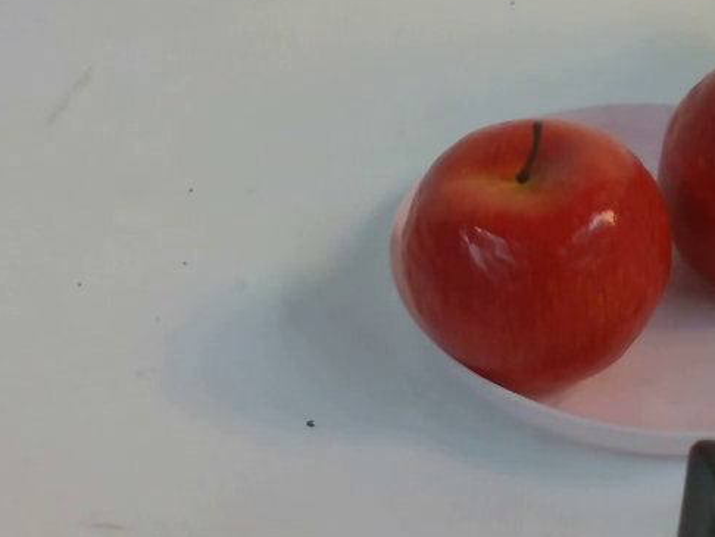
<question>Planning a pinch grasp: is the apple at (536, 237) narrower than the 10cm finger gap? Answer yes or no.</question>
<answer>Yes</answer>
